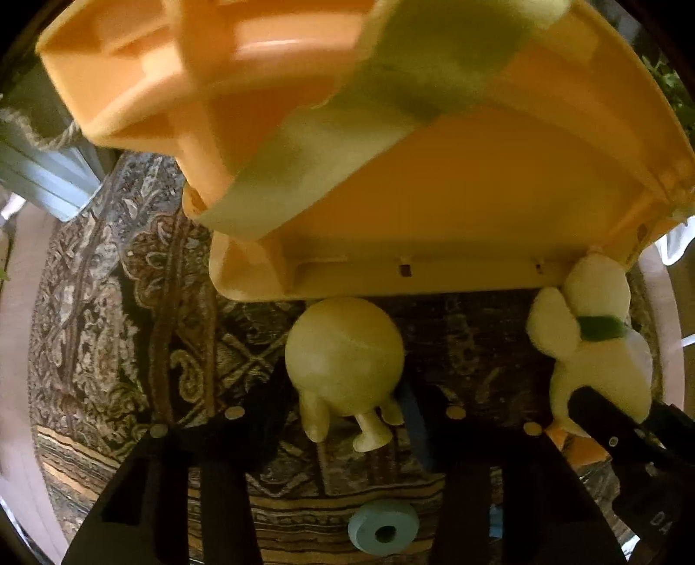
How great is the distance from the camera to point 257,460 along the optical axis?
62 millimetres

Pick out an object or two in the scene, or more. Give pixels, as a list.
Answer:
- pale green strap [391, 87]
- orange plastic basket [435, 209]
- patterned rug [109, 304]
- blue ring [382, 528]
- metal flower bucket [39, 165]

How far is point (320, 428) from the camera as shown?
0.087 meters

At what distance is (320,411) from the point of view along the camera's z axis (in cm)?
8.8

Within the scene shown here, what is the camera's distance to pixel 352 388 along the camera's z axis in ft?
0.284

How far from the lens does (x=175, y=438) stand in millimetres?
60

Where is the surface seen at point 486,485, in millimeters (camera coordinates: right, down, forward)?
(34, 48, 45)

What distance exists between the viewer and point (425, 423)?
71 mm

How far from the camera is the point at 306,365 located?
0.089 meters

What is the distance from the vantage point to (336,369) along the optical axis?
86mm

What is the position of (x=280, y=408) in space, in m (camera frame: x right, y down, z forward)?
(-0.024, 0.042, 0.085)
